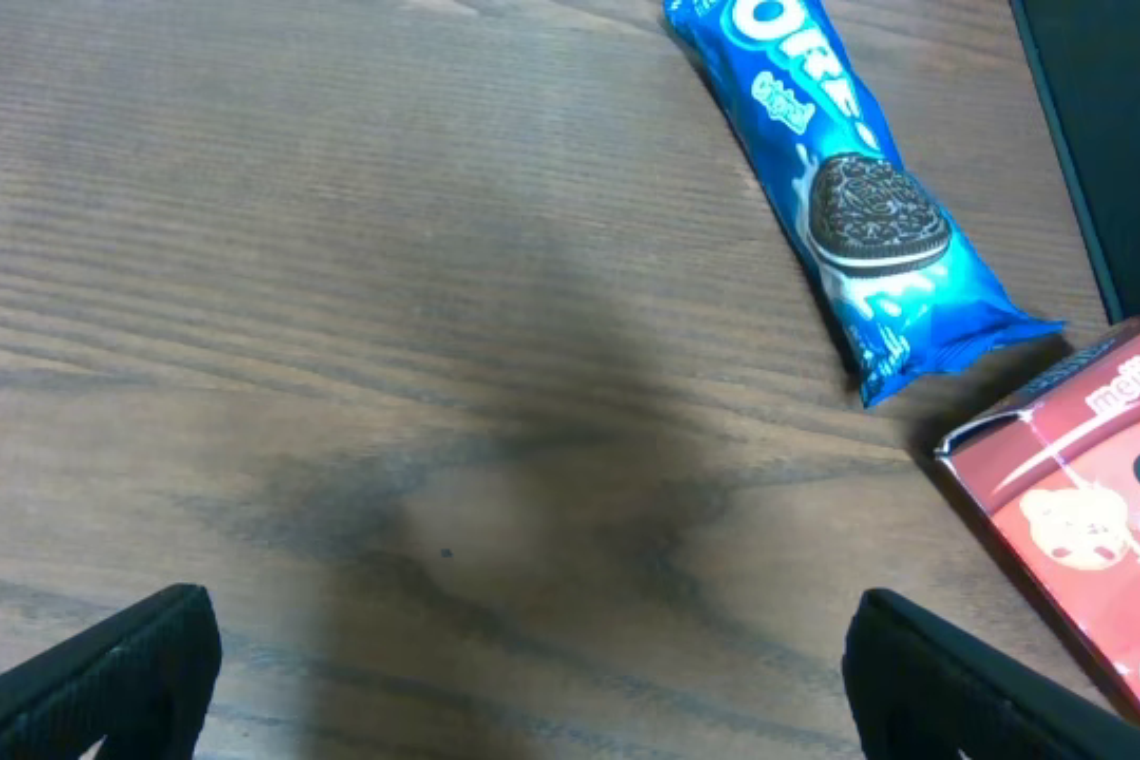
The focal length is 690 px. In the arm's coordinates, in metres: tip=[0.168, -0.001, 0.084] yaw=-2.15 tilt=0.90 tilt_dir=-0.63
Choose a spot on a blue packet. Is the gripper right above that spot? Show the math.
Blue packet: at (923, 307)
Where the gripper would land: (498, 662)
Gap right in the image ≈ 0.119 m
Gap up in the image ≈ 0.094 m
Image right, in the arm's axes = (cos(yaw), sin(yaw)) = (cos(-2.15), sin(-2.15)) = (-0.547, -0.837)
Image up, in the arm's axes = (-sin(yaw), cos(yaw)) = (0.837, -0.547)
Move = gap right · image right + gap up · image up = 0.119 · (-0.547, -0.837) + 0.094 · (0.837, -0.547) = (0.014, -0.151) m
Goal = tip + move = (0.168, -0.001) + (0.014, -0.151) = (0.182, -0.152) m
Distance to move = √(0.014² + (-0.151)²) = 0.152 m
Lined up (within 0.02 m)? 0.152 ≥ 0.02, so no
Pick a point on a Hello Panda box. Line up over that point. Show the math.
Hello Panda box: at (1073, 463)
Where the gripper would land: (498, 662)
Gap right in the image ≈ 0.145 m
Gap up in the image ≈ 0.046 m
Image right, in the arm's axes = (cos(yaw), sin(yaw)) = (cos(-2.15), sin(-2.15)) = (-0.547, -0.837)
Image up, in the arm's axes = (-sin(yaw), cos(yaw)) = (0.837, -0.547)
Move = gap right · image right + gap up · image up = 0.145 · (-0.547, -0.837) + 0.046 · (0.837, -0.547) = (-0.041, -0.147) m
Goal = tip + move = (0.168, -0.001) + (-0.041, -0.147) = (0.127, -0.148) m
Distance to move = √((-0.041)² + (-0.147)²) = 0.153 m
Lined up already (within 0.02 m)? 0.153 ≥ 0.02, so no
